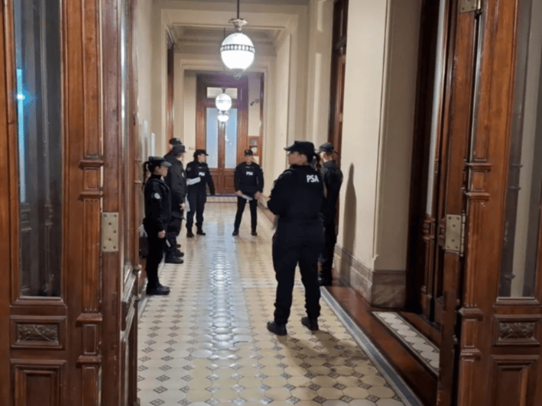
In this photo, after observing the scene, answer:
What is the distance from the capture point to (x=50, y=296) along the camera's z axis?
202 cm

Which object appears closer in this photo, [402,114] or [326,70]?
[402,114]

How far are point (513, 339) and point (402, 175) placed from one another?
2793 mm

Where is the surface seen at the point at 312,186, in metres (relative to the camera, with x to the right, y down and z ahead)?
(0.32, -0.13, 3.96)

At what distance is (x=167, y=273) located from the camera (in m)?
6.20

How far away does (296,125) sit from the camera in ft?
28.1

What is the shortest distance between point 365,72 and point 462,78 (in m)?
3.21

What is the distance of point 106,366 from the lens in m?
2.05

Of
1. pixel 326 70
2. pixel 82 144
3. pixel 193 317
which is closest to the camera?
pixel 82 144

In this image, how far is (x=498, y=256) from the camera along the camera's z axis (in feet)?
7.24

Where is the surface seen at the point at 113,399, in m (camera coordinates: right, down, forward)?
(-0.65, 0.81, 2.07)

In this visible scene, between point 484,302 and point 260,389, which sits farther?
point 260,389

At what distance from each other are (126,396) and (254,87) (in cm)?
1480

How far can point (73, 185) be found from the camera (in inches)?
76.5

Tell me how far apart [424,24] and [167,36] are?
5892 mm

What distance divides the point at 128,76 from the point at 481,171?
1.61m

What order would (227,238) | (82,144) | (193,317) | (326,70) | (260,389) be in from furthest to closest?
(227,238) > (326,70) > (193,317) > (260,389) > (82,144)

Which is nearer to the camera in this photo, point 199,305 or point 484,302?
point 484,302

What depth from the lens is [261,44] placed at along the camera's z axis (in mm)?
12018

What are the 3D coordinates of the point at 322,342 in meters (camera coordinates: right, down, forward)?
(0.41, 1.11, 4.09)

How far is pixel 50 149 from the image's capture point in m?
1.99

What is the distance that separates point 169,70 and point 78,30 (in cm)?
870

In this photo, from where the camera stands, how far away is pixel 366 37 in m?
5.30
